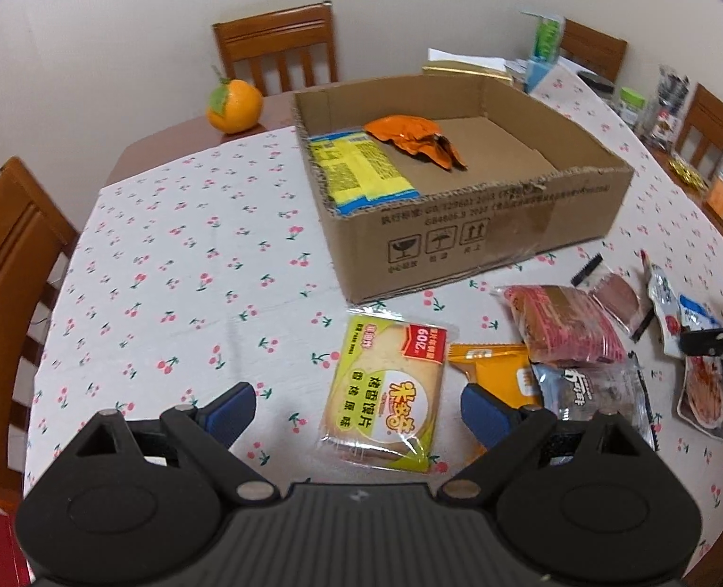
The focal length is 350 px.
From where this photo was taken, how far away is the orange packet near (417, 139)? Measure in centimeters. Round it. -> 32 centimeters
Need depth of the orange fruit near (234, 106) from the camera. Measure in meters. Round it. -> 0.40 meters
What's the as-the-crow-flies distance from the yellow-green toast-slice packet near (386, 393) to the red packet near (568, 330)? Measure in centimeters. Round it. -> 10 centimeters
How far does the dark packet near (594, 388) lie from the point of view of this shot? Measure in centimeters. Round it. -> 15 centimeters
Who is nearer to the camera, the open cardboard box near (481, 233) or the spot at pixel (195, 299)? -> The open cardboard box near (481, 233)
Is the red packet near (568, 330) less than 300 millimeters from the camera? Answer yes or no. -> Yes
